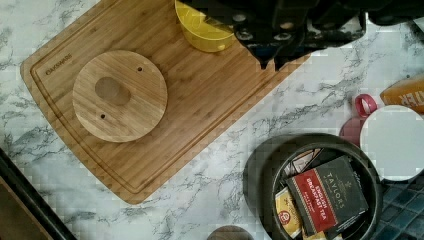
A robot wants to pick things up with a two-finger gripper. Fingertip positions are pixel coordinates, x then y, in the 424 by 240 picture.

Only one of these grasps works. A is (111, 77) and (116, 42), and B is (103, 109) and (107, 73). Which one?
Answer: B

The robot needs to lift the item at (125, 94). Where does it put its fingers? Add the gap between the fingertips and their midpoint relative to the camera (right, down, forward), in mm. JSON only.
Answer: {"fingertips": [[105, 108], [123, 76]], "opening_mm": 52, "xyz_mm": [-145, -35, 438]}

